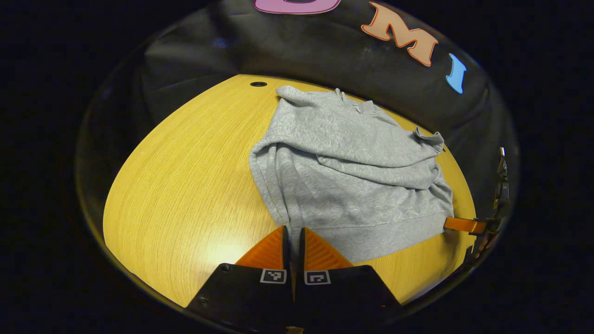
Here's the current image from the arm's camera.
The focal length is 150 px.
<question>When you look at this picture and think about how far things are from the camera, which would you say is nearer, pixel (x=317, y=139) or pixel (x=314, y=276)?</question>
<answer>Pixel (x=314, y=276).</answer>
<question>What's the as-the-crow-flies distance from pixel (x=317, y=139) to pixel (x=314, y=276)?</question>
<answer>~179mm.</answer>
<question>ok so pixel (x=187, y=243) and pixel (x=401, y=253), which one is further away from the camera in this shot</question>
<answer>Pixel (x=401, y=253).</answer>
